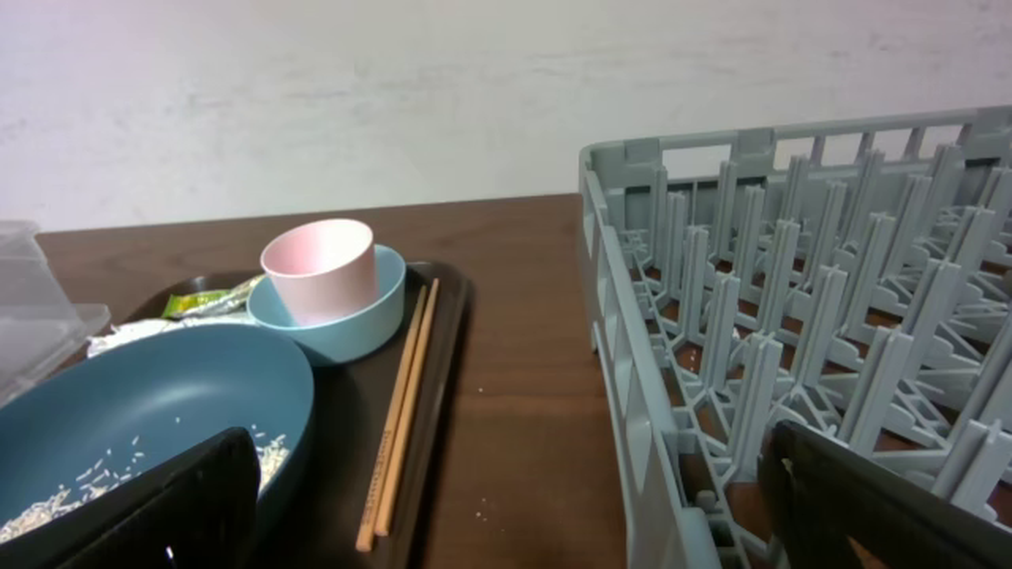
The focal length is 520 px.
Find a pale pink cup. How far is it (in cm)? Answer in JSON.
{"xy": [339, 275], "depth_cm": 33.6}
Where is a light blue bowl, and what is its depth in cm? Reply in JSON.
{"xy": [336, 342], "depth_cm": 36.1}
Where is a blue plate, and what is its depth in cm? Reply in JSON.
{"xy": [219, 376], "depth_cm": 35.2}
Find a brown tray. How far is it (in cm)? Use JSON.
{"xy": [310, 538], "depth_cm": 26.4}
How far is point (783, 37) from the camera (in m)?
0.51
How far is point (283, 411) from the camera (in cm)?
32.8
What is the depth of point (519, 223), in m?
0.56
